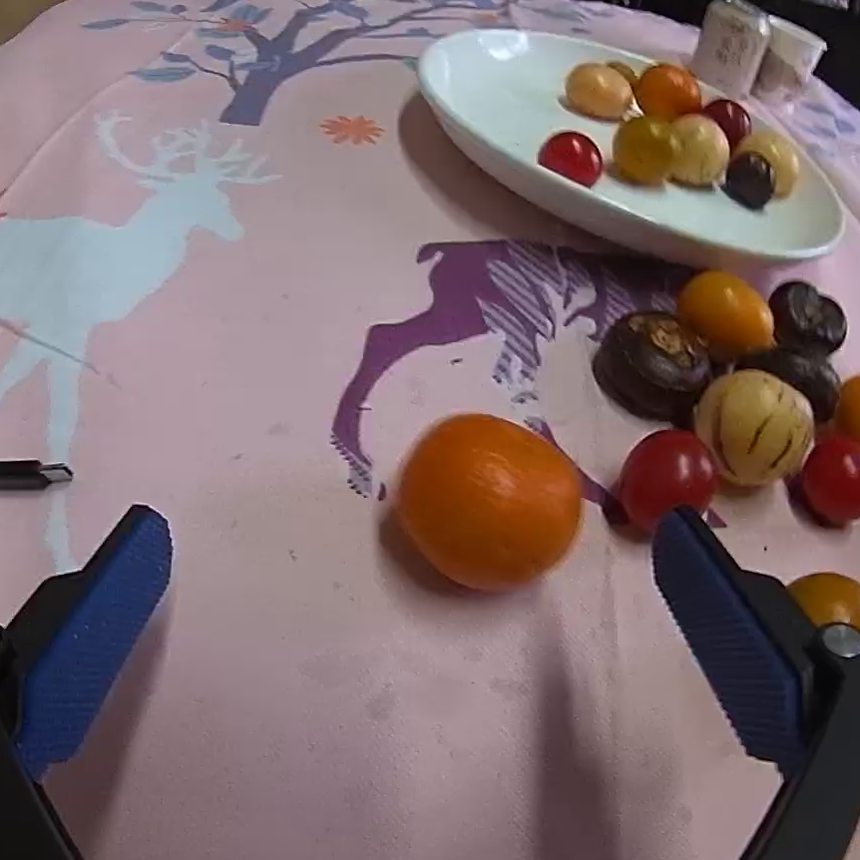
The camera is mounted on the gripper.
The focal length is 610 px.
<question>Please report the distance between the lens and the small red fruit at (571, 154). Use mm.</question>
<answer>262 mm.</answer>
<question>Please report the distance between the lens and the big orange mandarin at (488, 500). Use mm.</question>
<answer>130 mm.</answer>
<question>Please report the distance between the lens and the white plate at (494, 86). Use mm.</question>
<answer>357 mm.</answer>
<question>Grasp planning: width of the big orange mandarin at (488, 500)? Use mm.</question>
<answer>43 mm.</answer>
